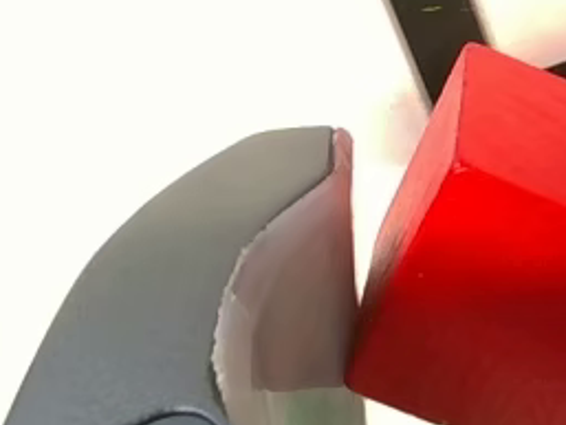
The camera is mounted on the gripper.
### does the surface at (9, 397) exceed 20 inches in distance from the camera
No

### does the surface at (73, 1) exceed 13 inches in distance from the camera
No

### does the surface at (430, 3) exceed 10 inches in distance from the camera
No

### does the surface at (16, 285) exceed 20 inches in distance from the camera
No

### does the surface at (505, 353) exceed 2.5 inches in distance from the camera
Yes

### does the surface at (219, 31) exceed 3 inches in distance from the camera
Yes

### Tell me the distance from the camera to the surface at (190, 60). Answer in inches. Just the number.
7.9

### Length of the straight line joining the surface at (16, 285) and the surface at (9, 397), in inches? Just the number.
1.7

